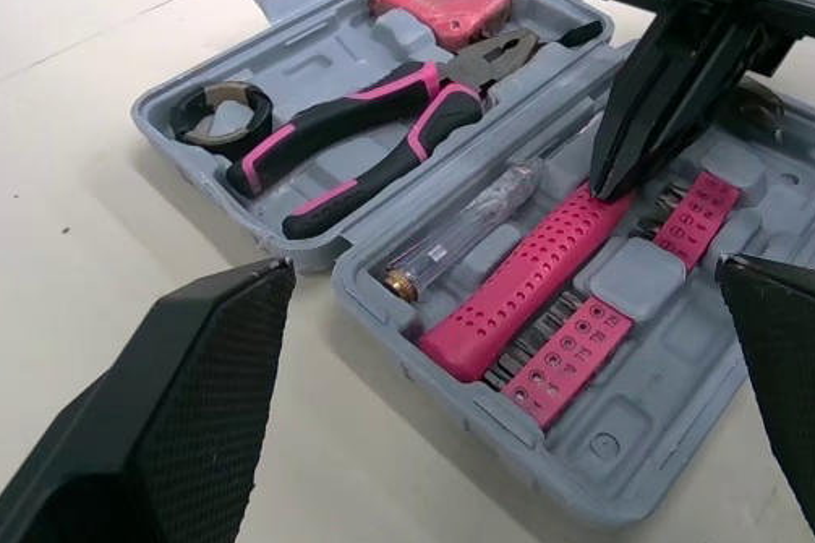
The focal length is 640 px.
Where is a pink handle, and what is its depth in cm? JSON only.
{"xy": [469, 337], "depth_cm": 19.0}
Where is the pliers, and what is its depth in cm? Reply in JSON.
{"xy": [448, 93], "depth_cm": 26.7}
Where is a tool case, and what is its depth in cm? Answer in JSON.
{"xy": [610, 459], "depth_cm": 17.7}
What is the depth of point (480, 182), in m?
0.239
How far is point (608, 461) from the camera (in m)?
0.176
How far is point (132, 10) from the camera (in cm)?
36.1
